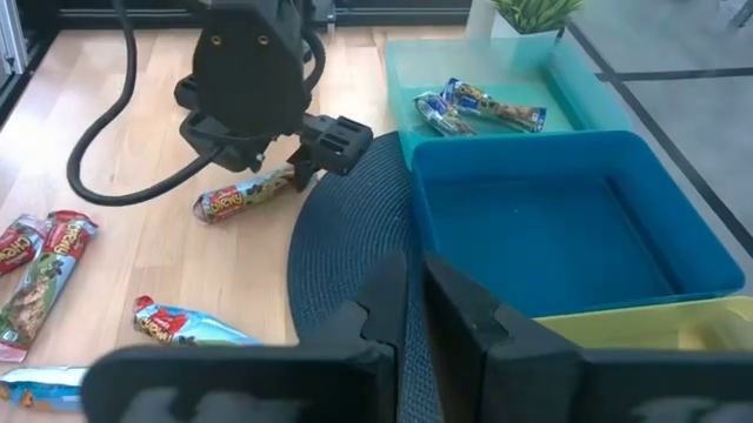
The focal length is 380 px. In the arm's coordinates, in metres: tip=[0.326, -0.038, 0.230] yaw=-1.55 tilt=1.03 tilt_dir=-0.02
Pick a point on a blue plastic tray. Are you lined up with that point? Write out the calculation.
Blue plastic tray: at (558, 215)
Spot straight below the gripper: (371, 422)
Gap right in the picture ≈ 0.213 m
Gap up in the picture ≈ 0.212 m
Picture right, in the arm's axes = (cos(yaw), sin(yaw)) = (cos(-1.55), sin(-1.55)) = (0.021, -1.000)
Picture up, in the arm's axes = (-sin(yaw), cos(yaw)) = (1.000, 0.021)
Move = gap right × picture right + gap up × picture up = 0.213 × (0.021, -1.000) + 0.212 × (1.000, 0.021) = (0.216, -0.209) m
Target = tip + move = (0.326, -0.038) + (0.216, -0.209) = (0.542, -0.247) m
Distance to move = √(0.216² + (-0.209)²) = 0.301 m
Lined up (within 0.02 m)? 0.301 ≥ 0.02, so no
